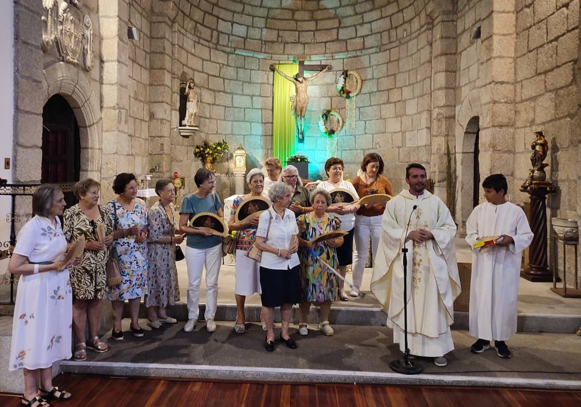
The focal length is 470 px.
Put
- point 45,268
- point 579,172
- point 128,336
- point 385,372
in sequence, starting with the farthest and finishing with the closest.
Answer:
point 579,172
point 128,336
point 385,372
point 45,268

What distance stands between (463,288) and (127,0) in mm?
6957

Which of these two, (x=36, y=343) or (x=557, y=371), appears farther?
(x=557, y=371)

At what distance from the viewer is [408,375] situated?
3344 mm

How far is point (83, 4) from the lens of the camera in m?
6.89

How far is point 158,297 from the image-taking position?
4223mm

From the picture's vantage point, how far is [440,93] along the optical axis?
29.8ft

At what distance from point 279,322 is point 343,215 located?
121 cm

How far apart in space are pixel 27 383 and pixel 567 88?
19.9ft

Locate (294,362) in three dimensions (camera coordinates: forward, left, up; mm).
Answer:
(3541, -31, -1188)

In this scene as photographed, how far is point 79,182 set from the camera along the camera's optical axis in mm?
3594

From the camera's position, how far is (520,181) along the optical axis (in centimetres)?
666

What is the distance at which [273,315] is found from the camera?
12.8 ft

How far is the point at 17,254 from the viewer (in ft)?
9.21

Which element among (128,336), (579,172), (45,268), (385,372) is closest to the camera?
(45,268)

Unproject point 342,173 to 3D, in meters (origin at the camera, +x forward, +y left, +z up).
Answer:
(4.83, -0.53, 0.31)

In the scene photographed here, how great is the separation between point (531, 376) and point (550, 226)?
10.4ft

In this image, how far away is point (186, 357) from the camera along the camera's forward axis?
3.63 meters

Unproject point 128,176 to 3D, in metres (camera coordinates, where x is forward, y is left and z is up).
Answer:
(3.87, 1.32, 0.22)

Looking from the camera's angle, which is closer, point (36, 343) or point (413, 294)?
point (36, 343)

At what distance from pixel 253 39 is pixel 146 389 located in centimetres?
1041

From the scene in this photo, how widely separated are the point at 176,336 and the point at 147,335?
255 mm

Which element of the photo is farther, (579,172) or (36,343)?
(579,172)
